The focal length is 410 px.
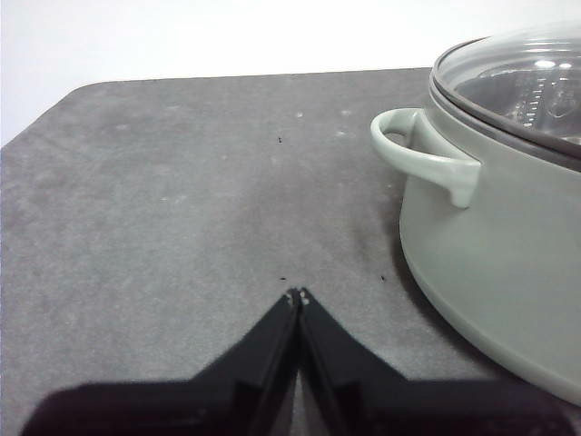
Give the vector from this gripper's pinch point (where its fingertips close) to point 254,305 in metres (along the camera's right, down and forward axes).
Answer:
(-0.029, 0.033, 0.150)

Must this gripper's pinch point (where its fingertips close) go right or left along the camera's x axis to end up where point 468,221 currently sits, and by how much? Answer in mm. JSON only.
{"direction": "right", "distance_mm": 83}

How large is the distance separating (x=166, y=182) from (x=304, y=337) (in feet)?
1.166

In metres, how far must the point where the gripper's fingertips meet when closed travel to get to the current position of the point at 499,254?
0.110

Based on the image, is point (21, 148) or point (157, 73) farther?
point (157, 73)

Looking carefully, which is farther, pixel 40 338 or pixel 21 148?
pixel 21 148

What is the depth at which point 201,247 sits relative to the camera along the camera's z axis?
1.100 feet

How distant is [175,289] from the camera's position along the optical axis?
0.976 ft

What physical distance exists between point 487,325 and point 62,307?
0.269 m

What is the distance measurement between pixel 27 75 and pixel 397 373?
0.831 meters

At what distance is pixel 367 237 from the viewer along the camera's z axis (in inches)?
13.43

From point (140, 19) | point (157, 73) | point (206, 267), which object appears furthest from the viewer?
point (157, 73)

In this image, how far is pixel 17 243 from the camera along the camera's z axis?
34.6 cm

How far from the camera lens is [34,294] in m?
0.296

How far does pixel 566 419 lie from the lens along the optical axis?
5.3 centimetres

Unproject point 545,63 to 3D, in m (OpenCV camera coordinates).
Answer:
(0.180, -0.113, 0.301)

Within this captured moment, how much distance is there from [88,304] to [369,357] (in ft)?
0.845

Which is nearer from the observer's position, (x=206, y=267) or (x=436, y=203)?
(x=436, y=203)

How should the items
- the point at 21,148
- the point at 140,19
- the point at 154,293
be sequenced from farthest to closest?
the point at 140,19 → the point at 21,148 → the point at 154,293

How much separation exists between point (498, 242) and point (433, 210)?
0.040 m

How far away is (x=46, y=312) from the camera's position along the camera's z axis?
283 mm

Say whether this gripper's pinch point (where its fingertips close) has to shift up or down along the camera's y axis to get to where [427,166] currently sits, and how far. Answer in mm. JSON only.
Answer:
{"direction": "up", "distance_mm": 51}

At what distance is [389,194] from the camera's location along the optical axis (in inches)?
15.47

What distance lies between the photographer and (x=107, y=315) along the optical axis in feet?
0.913

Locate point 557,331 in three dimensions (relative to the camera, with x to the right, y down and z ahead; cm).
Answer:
(11.3, 4.9, 18.0)

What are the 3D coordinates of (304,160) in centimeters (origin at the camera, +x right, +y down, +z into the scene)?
(0.8, -6.5, 45.7)

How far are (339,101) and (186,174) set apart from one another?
27.9 centimetres
